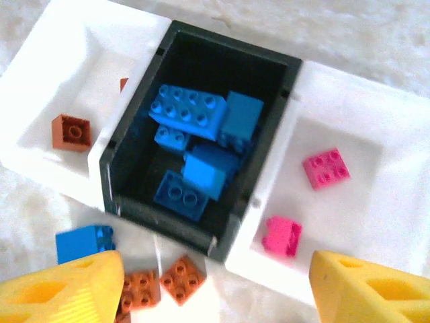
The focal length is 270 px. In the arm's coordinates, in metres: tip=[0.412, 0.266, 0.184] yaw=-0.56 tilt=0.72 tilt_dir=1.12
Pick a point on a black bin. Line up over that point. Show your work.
Black bin: at (128, 144)
Going straight down, the gripper lands at: (229, 248)
Gap right in the picture ≈ -0.083 m
Gap up in the picture ≈ 0.083 m
Picture right, in the arm's axes = (cos(yaw), sin(yaw)) = (cos(-0.56), sin(-0.56)) = (0.847, -0.531)
Picture up, in the arm's axes = (-sin(yaw), cos(yaw)) = (0.531, 0.847)
Move = gap right × picture right + gap up × picture up = -0.083 × (0.847, -0.531) + 0.083 × (0.531, 0.847) = (-0.026, 0.114) m
Goal = tip + move = (0.412, 0.266) + (-0.026, 0.114) = (0.386, 0.380) m
Length of the move = √((-0.026)² + 0.114²) = 0.117 m
Lined up to begin with (within 0.02 m)? 0.117 ≥ 0.02, so no
